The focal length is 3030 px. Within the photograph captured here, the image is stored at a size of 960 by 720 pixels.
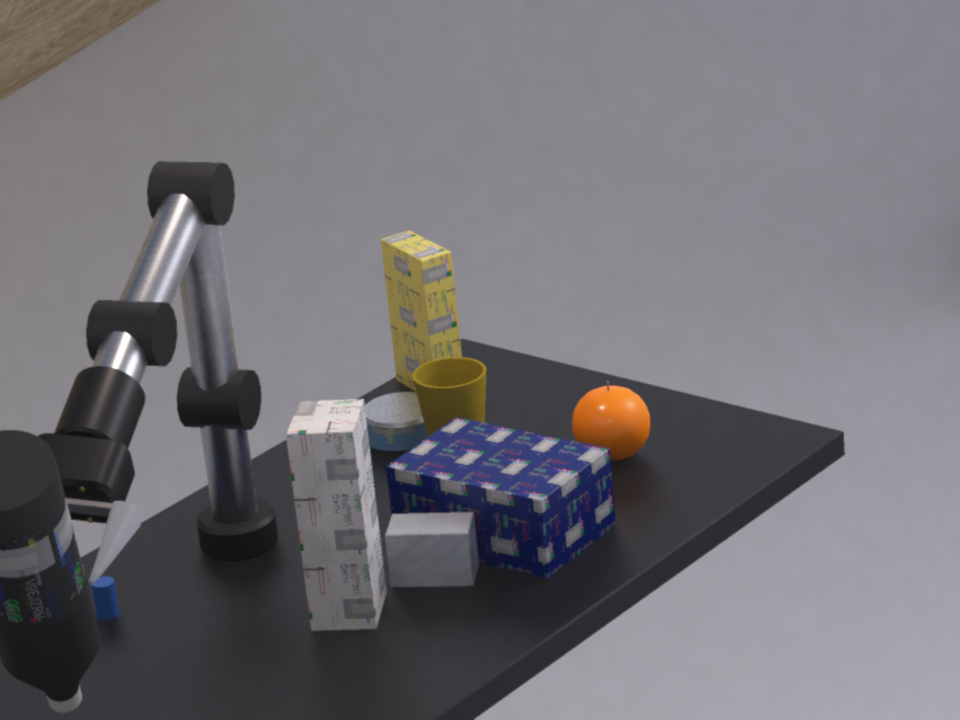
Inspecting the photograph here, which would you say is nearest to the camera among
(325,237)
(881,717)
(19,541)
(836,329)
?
(19,541)

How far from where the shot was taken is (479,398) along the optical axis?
3.115 meters

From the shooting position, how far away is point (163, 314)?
277.1 cm

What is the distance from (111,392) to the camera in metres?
2.695

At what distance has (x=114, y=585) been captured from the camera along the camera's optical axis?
290.1cm

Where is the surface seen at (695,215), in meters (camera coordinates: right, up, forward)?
(0.443, 0.297, 6.239)

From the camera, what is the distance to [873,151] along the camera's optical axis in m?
6.484

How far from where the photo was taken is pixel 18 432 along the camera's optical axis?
2499 millimetres

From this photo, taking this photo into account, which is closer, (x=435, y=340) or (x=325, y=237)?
(x=435, y=340)

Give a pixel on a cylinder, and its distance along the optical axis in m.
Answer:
(105, 598), 2.896 m

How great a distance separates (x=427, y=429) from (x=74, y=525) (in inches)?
85.07

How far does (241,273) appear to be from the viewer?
20.260 feet

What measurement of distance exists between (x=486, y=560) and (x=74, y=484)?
47.7cm

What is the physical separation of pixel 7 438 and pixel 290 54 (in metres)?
5.039

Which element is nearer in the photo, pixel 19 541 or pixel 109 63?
pixel 19 541

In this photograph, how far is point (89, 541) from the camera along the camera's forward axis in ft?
16.824

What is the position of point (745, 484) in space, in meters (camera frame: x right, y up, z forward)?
(0.266, -0.125, 3.043)

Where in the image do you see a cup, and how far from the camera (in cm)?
(450, 391), 309.3 cm

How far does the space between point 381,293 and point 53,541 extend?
3529 millimetres
